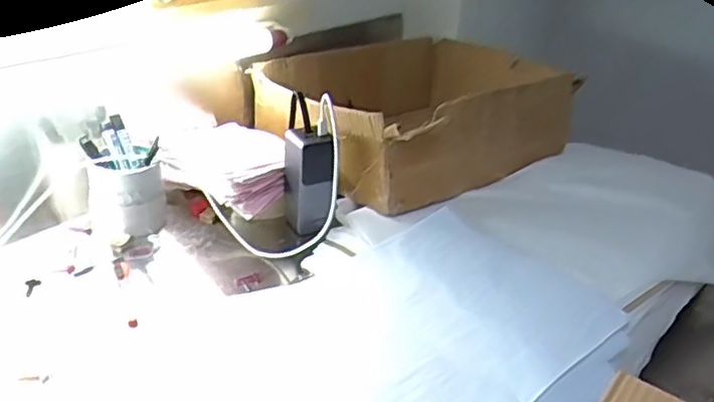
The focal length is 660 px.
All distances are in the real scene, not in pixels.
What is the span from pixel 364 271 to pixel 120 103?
53.5 centimetres

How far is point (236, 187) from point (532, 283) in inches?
14.45

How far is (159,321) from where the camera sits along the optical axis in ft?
2.236

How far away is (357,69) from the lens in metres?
1.193

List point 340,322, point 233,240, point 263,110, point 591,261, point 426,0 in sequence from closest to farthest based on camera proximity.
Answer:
point 340,322
point 233,240
point 263,110
point 591,261
point 426,0

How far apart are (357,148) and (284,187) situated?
10.8cm

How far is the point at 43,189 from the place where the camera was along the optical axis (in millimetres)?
831

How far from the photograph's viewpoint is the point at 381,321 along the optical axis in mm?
688

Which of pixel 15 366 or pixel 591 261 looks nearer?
pixel 15 366

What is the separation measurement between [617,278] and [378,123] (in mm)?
516

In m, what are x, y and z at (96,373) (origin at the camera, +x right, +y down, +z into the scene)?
(-0.240, 0.159, 0.606)

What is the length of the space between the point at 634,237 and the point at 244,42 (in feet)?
2.217

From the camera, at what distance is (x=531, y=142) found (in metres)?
1.034

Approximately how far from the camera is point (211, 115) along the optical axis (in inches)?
41.09

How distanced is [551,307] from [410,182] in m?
0.253

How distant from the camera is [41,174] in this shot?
83.9 cm

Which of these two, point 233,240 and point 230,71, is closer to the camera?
point 233,240

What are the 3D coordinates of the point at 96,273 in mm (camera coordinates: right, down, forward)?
(-296, 83, 749)

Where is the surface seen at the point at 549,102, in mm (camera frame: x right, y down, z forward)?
(294, -151, 1008)

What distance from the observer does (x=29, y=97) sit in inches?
40.31

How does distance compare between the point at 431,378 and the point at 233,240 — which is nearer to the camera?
the point at 431,378

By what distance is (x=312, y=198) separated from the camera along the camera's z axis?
2.687ft

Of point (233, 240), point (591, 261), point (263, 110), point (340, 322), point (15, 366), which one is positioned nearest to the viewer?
point (15, 366)
